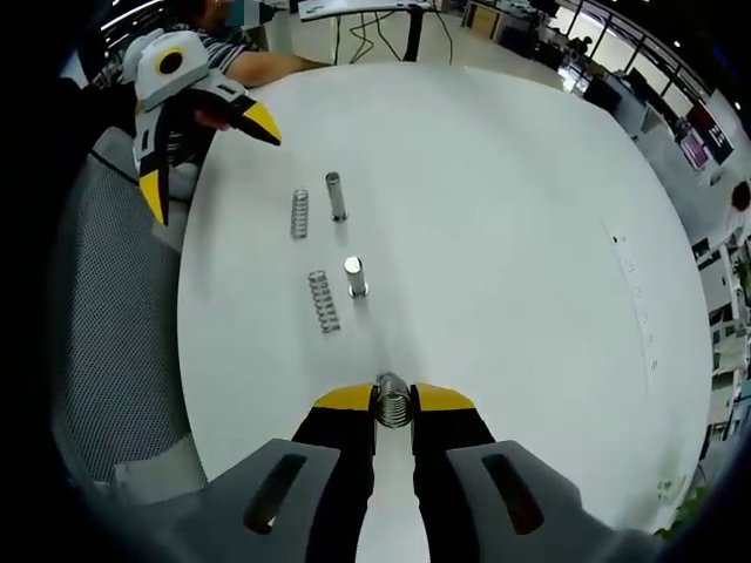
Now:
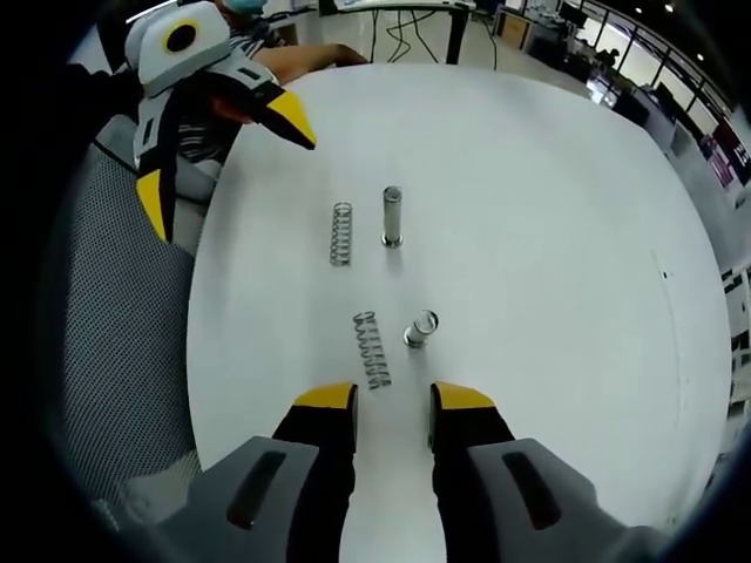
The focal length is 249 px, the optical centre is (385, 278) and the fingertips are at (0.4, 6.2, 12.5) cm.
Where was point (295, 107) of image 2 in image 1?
[264, 113]
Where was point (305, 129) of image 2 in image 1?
[273, 130]
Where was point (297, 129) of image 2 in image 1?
[266, 130]
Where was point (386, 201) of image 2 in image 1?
[328, 183]
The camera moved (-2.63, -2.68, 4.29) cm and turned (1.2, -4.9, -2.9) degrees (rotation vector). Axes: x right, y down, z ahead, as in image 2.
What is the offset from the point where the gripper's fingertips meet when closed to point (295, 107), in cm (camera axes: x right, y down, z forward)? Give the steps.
Match in image 1: (264, 113)
Lens distortion: too large to triangulate
Depth ≈ 13.1 cm
Right of the camera ≈ -6.1 cm
Down from the camera ≈ -11.6 cm
Offset = (right, down, depth) − fingertips = (-6.1, -11.6, 13.1) − (0.4, 6.2, 12.5) = (-6.5, -17.8, 0.6) cm
Between the fingers? no
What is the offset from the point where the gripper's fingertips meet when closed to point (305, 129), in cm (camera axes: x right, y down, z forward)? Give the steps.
Match in image 1: (273, 130)
Lens distortion: too large to triangulate
Depth ≈ 13.5 cm
Right of the camera ≈ -5.2 cm
Down from the camera ≈ -9.7 cm
Offset = (right, down, depth) − fingertips = (-5.2, -9.7, 13.5) − (0.4, 6.2, 12.5) = (-5.6, -15.9, 1.0) cm
Between the fingers? no
